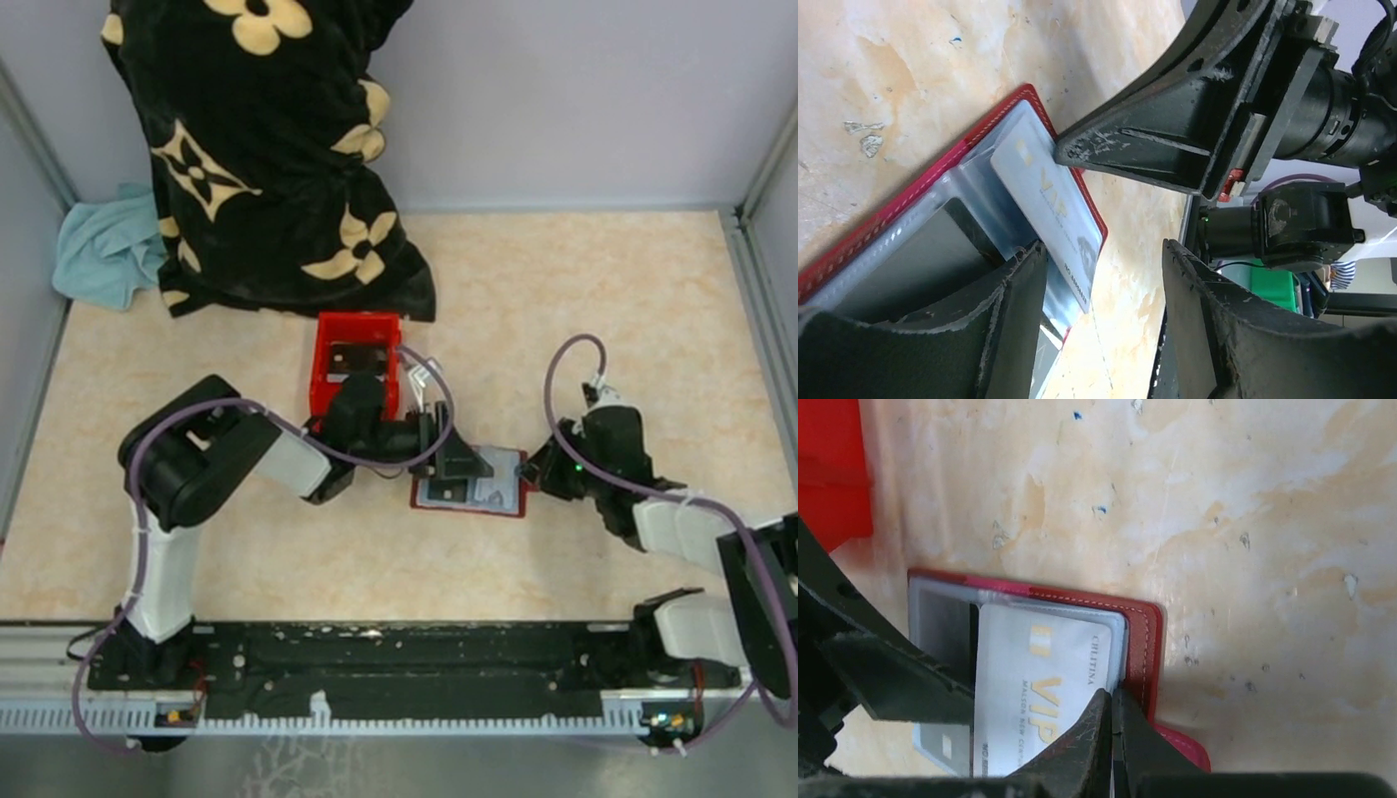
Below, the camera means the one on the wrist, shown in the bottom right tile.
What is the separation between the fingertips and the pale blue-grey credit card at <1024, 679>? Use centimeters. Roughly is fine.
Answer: 4 cm.
